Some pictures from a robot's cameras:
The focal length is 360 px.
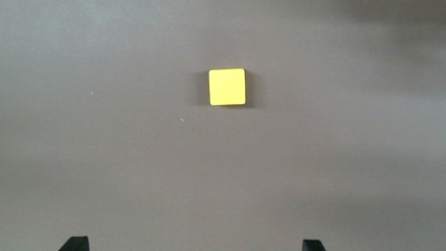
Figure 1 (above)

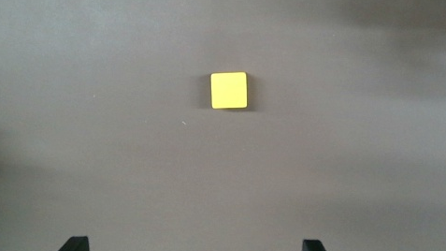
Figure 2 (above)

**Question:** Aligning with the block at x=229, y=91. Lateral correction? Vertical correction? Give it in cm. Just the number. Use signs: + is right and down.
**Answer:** (2.3, -5.5)

